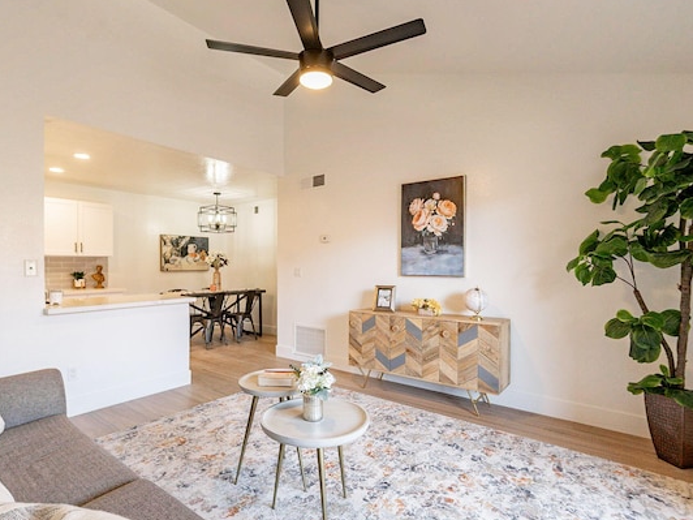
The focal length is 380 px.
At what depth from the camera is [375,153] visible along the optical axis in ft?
14.1

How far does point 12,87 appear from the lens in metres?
2.58

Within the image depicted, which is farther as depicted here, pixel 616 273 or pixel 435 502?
pixel 616 273

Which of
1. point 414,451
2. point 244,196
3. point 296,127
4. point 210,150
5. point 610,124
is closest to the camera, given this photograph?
point 414,451

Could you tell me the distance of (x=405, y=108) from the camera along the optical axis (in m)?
4.07

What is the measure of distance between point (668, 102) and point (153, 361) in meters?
4.82

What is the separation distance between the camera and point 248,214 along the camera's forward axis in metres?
7.29

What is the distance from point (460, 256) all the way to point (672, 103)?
1.86 metres

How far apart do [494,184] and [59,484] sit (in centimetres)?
367

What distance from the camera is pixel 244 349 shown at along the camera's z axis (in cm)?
546

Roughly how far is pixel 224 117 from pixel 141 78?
96cm

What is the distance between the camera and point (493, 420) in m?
3.23

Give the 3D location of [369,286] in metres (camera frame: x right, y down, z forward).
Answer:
(0.25, 0.30, 4.33)

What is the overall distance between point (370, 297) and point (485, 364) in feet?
4.82

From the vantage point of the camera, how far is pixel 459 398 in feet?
12.2

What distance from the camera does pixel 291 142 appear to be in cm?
494

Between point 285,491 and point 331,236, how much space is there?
300 centimetres

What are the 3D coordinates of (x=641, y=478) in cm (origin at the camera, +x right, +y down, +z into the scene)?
(176, 132, 238)

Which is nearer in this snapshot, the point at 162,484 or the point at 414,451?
the point at 162,484

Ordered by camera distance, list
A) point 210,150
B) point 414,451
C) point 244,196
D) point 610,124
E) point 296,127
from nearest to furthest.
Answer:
point 414,451, point 610,124, point 210,150, point 296,127, point 244,196

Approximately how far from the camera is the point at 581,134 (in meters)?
3.20

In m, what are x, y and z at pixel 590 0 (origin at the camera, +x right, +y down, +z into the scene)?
(1.39, -1.48, 2.28)

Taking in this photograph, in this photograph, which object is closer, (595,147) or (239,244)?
(595,147)
